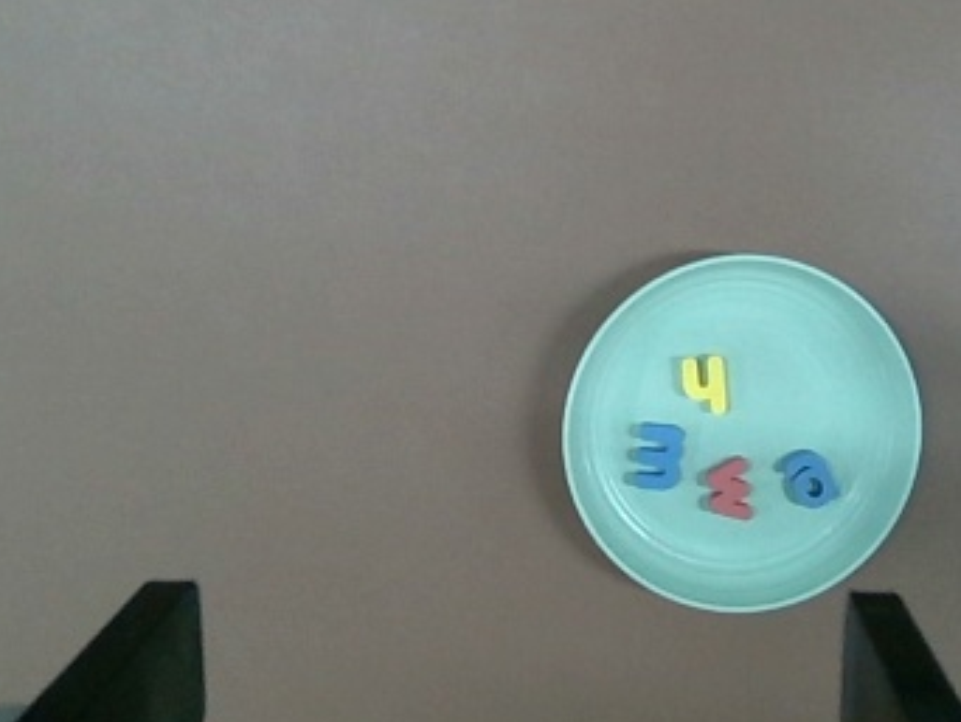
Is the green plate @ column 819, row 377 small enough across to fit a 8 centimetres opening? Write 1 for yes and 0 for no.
0
